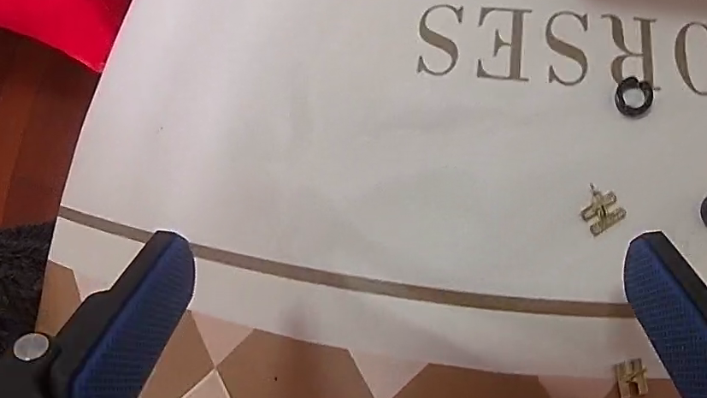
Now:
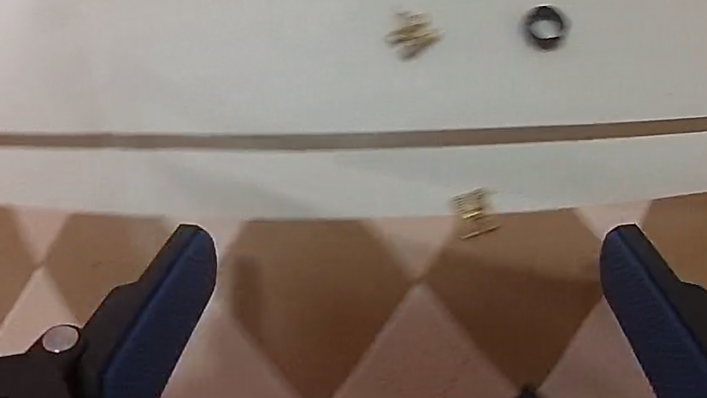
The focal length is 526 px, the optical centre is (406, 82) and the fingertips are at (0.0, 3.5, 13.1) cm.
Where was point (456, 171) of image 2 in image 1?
[623, 342]
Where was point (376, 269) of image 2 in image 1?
out of view
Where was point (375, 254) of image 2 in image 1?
out of view
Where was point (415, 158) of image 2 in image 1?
[589, 327]
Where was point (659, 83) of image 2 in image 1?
out of view
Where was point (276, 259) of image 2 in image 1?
out of view
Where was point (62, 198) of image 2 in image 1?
[245, 314]
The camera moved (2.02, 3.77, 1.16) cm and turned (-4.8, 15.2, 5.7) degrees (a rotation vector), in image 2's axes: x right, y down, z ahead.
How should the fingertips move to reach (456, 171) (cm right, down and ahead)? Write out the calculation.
Same point in image 1: (623, 342)
Lens distortion: too large to triangulate
Depth ≈ 14.9 cm
Right of the camera = (x - centre x) * depth / focal length = (456 - 406) * 14.9 / 526 = 1.4 cm
Down from the camera = (y - centre y) * depth / focal length = (171 - 82) * 14.9 / 526 = 2.5 cm
From the fingertips = (right, down, depth) - fingertips = (1.4, 2.5, 14.9) - (0.0, 3.5, 13.1) = (1.4, -1.0, 1.8) cm
Would closing now pinch that exact spot? no
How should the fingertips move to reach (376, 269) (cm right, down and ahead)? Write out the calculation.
Same point in image 1: out of view, so can't triangulate
Depth ≈ 14.0 cm
Right of the camera ≈ -0.8 cm
Down from the camera ≈ 5.2 cm
From the fingertips = (right, down, depth) - fingertips = (-0.8, 5.2, 14.0) - (0.0, 3.5, 13.1) = (-0.8, 1.7, 0.9) cm
Would closing now pinch that exact spot? no
